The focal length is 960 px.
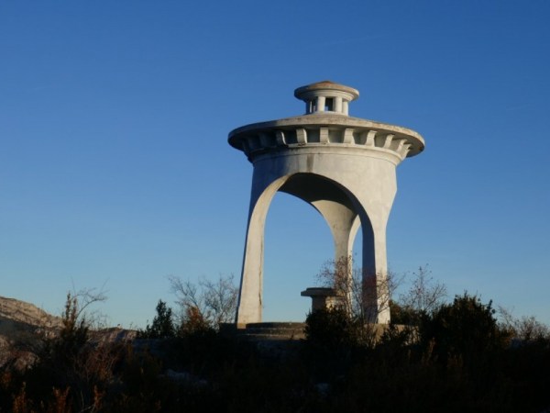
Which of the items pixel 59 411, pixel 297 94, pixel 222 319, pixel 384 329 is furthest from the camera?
pixel 222 319

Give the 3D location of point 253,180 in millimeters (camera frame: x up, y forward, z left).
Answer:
(748, 27557, 615)

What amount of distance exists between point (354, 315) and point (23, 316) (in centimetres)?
4056

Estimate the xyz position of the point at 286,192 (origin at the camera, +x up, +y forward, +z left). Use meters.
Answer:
(0.45, 30.45, -0.36)

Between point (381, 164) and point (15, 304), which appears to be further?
point (15, 304)

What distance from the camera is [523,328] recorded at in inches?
1441

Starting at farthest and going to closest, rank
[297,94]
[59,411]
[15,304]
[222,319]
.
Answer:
1. [15,304]
2. [222,319]
3. [297,94]
4. [59,411]

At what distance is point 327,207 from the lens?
101 feet

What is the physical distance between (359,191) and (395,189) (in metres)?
1.73

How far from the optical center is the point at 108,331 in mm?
24795

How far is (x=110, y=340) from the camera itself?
77.4ft

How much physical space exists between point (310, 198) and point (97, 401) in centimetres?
1635

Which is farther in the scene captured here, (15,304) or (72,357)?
(15,304)

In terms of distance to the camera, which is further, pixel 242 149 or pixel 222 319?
pixel 222 319

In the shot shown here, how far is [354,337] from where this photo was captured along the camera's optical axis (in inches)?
894

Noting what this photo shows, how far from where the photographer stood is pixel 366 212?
85.9 feet

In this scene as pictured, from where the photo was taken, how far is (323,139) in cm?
2604

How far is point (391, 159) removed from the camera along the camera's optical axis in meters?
27.3

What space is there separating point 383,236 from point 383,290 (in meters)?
1.59

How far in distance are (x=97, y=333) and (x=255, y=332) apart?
415 cm

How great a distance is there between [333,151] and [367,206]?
176 cm

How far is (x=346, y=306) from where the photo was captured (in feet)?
86.5

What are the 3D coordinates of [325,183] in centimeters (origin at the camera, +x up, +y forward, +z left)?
(72, 2944, -156)
